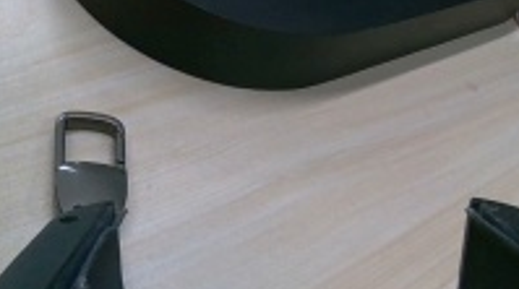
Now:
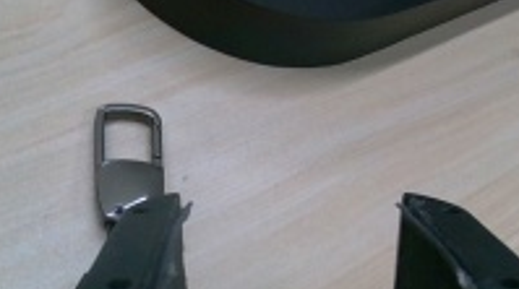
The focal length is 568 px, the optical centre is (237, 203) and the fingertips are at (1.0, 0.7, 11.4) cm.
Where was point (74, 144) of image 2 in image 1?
[33, 150]
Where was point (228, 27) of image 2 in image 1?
[193, 45]
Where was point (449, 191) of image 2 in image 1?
[424, 206]
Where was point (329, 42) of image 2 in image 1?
[295, 61]
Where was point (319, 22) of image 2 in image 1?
[287, 36]
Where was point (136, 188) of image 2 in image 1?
[98, 190]
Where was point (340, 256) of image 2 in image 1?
[314, 266]
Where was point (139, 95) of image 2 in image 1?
[102, 107]
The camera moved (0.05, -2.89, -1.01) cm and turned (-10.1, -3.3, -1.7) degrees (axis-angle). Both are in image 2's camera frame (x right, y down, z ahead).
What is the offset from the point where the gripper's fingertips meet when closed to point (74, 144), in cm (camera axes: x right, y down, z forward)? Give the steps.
Same point in image 1: (33, 150)
Lens distortion: small
Corrected for the turn = (33, 150) rotated by (10.1, 3.3, 1.7) degrees = (66, 43)
Parallax in y = 43 - 144 = -101 px
Pixels from centre = 43 - 203 = -160 px
Depth = (focal length · move down - pixels from centre · move ahead) / parallax = (568 · (-2.89) - (-160) · (-1.01)) / (-101) = (-1641.52 - 161.6) / (-101) = -1803.12 / (-101) = 17.9 cm
Right of the camera = (x - centre x) · depth / focal length = (74 - 237) · 17.9 / 568 = -5.1 cm
Down from the camera = (y - centre y) · depth / focal length = (144 - 203) · 17.9 / 568 = -1.9 cm
From the fingertips = (right, down, depth) - fingertips = (-5.1, -1.9, 17.9) - (1.0, 0.7, 11.4) = (-6.1, -2.6, 6.5) cm
Would the fingertips close on that exact spot? no
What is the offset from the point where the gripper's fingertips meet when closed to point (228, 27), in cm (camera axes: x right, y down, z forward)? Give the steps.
Same point in image 1: (193, 45)
Lens distortion: small
Corrected for the turn = (193, 45) rotated by (10.1, 3.3, 1.7) degrees = (231, -70)
Parallax in y = -70 - 27 = -97 px
Pixels from centre = -70 - 203 = -273 px
Depth = (focal length · move down - pixels from centre · move ahead) / parallax = (568 · (-2.89) - (-273) · (-1.01)) / (-97) = (-1641.52 - 275.73) / (-97) = -1917.25 / (-97) = 19.8 cm
Right of the camera = (x - centre x) · depth / focal length = (228 - 237) · 19.8 / 568 = -0.3 cm
Down from the camera = (y - centre y) · depth / focal length = (27 - 203) · 19.8 / 568 = -6.1 cm
From the fingertips = (right, down, depth) - fingertips = (-0.3, -6.1, 19.8) - (1.0, 0.7, 11.4) = (-1.3, -6.8, 8.4) cm
Would the fingertips close on that exact spot? no
